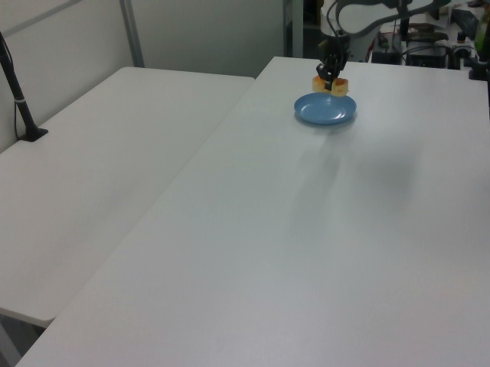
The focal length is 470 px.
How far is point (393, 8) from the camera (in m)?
1.009
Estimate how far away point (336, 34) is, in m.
1.212
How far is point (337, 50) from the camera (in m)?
1.253
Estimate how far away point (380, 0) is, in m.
1.014
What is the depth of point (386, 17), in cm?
102.9
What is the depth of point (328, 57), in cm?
127.4
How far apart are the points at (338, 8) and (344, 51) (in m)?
0.193
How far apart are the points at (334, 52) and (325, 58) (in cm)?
3.6
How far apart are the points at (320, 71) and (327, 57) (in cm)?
4.0
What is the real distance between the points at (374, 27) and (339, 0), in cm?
14.2
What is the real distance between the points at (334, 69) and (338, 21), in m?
0.238
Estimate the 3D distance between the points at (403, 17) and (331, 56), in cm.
28.4
